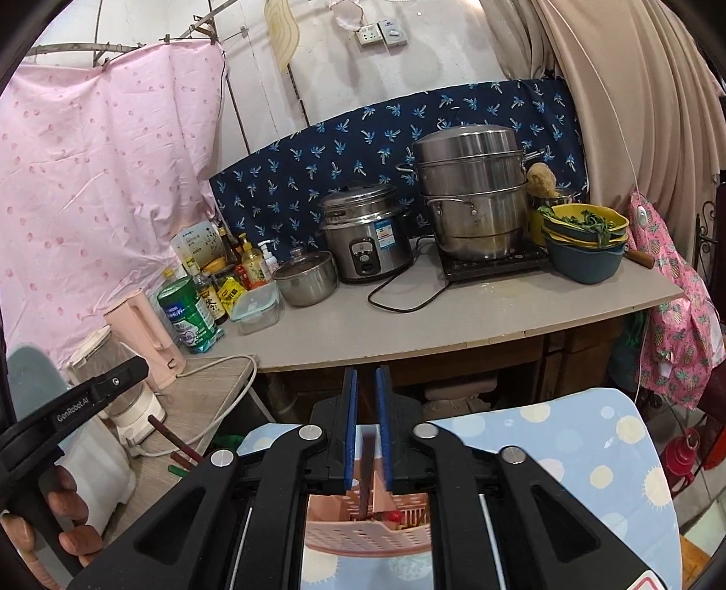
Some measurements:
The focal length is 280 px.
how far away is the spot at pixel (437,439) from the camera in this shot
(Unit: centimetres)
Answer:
Roughly 7 centimetres.
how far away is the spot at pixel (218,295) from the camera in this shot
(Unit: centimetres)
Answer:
Roughly 88 centimetres.
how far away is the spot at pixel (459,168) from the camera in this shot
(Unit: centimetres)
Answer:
Roughly 56 centimetres.
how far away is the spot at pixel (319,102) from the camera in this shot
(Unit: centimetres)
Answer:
Roughly 92 centimetres.
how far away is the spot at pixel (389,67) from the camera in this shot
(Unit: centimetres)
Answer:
Roughly 82 centimetres.
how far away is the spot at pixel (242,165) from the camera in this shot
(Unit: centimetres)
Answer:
Roughly 97 centimetres.
